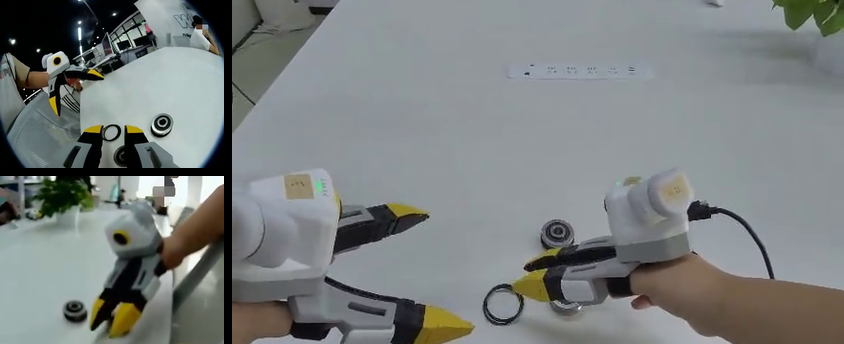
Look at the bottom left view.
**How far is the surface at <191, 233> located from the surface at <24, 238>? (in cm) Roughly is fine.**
71 cm

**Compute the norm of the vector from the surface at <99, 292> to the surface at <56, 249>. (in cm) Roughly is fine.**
30 cm

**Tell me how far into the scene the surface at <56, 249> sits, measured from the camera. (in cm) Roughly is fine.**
56 cm

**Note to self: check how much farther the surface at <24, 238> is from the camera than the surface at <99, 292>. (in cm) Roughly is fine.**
34 cm

